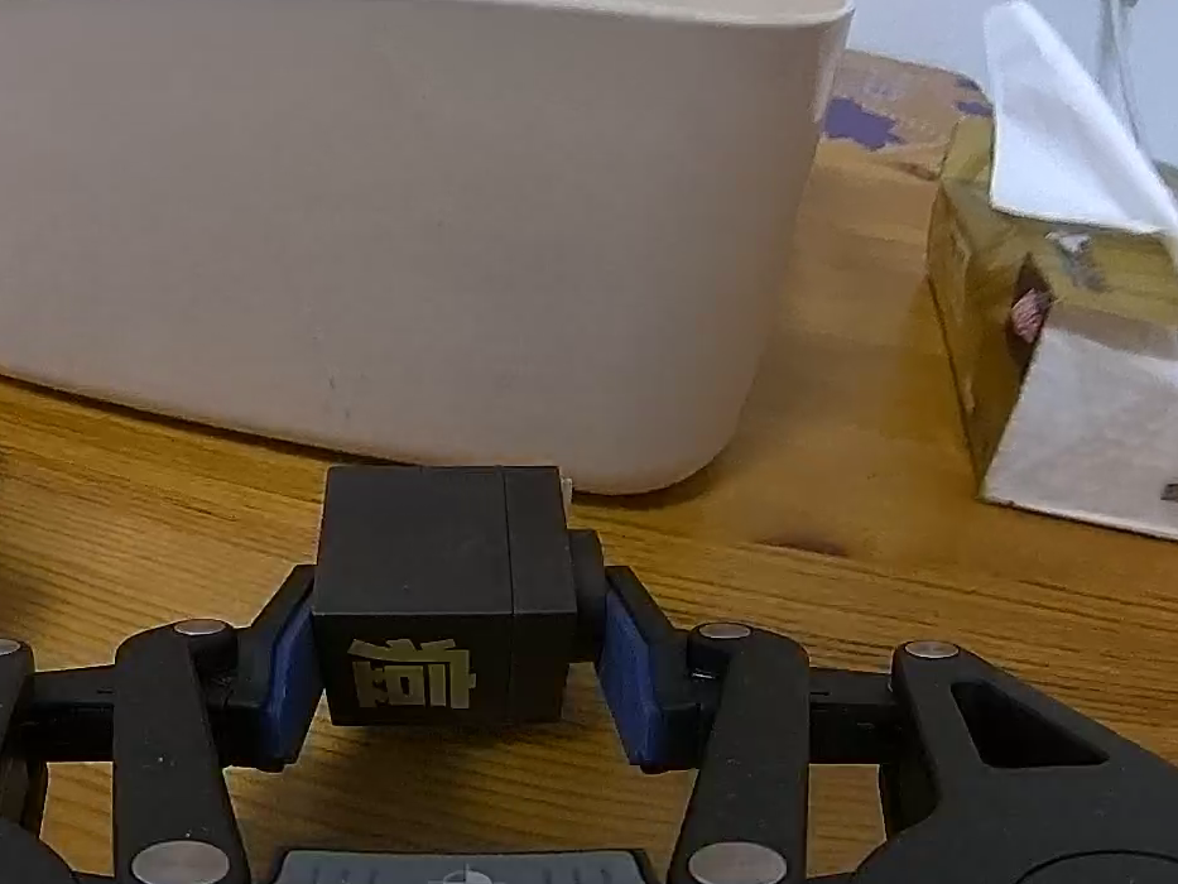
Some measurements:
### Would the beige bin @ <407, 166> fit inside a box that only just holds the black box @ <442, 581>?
no

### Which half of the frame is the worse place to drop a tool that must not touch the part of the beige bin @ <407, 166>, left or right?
left

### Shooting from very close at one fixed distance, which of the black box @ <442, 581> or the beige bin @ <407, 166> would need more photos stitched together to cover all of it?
the beige bin

